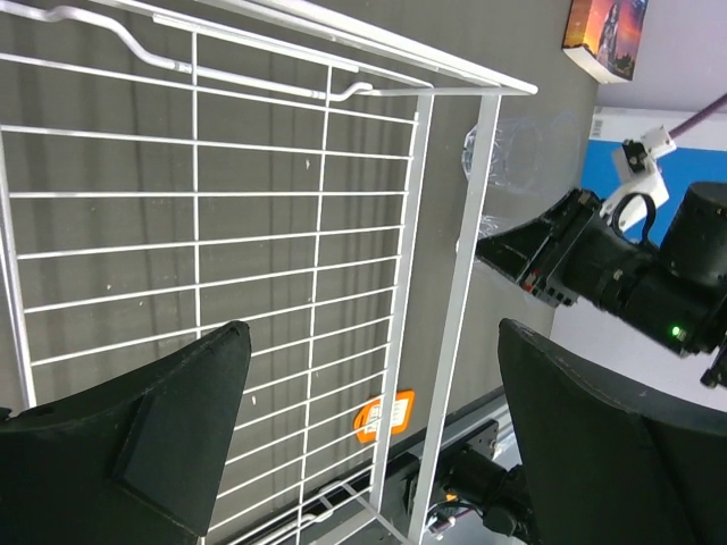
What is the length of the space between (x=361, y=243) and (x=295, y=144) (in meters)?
0.106

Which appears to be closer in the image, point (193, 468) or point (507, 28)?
point (193, 468)

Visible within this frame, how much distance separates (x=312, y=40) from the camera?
0.999ft

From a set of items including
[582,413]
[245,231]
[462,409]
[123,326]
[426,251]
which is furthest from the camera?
[462,409]

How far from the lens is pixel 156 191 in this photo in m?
0.259

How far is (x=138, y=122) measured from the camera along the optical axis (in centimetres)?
24.3

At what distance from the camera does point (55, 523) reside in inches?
2.54

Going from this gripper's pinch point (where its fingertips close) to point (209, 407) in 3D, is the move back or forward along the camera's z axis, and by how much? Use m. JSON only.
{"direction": "back", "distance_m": 0.035}

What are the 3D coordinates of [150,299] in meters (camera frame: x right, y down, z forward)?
(-0.134, 0.016, 0.271)

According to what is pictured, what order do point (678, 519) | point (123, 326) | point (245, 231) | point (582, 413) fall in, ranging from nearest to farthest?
point (678, 519) < point (582, 413) < point (123, 326) < point (245, 231)

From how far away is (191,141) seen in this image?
0.257m

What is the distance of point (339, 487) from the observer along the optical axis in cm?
44.0

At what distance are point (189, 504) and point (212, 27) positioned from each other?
209mm

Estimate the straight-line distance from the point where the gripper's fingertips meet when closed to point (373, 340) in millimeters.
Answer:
282

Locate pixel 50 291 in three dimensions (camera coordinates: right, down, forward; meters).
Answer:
(-0.170, 0.010, 0.234)

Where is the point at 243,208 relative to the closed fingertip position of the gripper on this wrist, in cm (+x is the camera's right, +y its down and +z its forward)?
(-8.6, -6.3, 15.1)

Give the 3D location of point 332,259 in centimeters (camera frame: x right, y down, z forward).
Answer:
(-3.1, -1.1, 36.7)

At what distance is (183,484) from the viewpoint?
99mm

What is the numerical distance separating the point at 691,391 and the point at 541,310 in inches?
9.41

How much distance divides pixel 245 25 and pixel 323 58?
5.3cm

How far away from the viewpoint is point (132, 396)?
3.30 inches

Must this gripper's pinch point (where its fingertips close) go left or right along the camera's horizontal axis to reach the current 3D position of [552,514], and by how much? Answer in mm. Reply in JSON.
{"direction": "right", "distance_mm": 42}

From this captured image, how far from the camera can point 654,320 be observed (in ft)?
1.066

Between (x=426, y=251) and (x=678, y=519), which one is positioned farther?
(x=426, y=251)

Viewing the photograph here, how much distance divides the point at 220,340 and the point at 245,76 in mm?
200

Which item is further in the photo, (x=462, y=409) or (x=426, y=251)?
(x=462, y=409)

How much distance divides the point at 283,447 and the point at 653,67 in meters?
0.703
